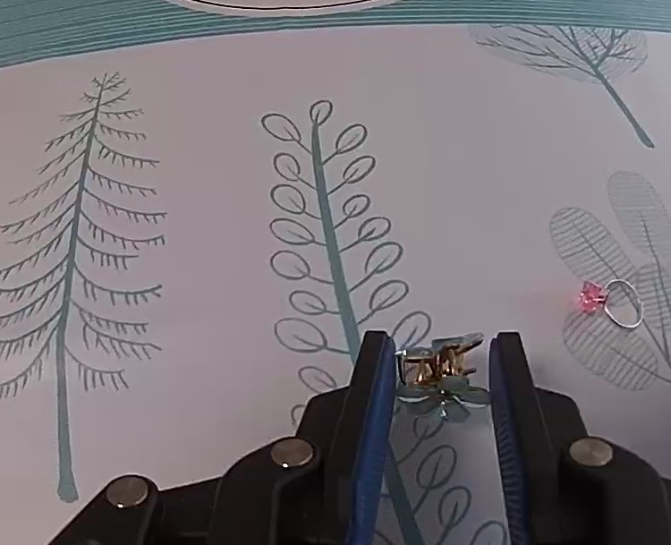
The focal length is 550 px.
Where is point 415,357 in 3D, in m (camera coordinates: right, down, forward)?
(0.019, 0.021, 0.134)

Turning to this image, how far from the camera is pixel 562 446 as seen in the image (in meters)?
0.08

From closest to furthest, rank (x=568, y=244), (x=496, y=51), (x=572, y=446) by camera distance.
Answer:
(x=572, y=446) → (x=568, y=244) → (x=496, y=51)

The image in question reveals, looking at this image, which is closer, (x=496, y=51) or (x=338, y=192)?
(x=338, y=192)

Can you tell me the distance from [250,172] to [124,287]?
0.06 metres

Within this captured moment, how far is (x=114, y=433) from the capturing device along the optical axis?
133 millimetres

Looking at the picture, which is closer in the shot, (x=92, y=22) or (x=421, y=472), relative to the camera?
(x=421, y=472)

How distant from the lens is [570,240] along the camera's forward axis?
164mm

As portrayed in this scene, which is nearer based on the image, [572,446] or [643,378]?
[572,446]

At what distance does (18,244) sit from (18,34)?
5.24 inches

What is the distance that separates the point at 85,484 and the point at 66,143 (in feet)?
0.40

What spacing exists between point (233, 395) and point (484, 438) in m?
0.07

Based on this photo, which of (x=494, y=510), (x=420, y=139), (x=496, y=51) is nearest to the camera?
(x=494, y=510)

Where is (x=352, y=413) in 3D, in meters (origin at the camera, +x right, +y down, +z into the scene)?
(0.002, 0.024, 0.092)

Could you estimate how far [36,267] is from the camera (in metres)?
0.16

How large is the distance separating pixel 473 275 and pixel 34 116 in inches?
7.01

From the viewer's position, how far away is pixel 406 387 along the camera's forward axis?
135 mm

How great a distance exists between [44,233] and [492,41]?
196 mm

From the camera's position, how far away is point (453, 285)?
0.512ft

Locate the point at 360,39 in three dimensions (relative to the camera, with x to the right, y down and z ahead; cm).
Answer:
(0.8, -9.7, 21.7)

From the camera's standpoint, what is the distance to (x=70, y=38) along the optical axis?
0.22 metres

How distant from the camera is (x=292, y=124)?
0.619ft

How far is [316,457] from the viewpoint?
0.268 feet
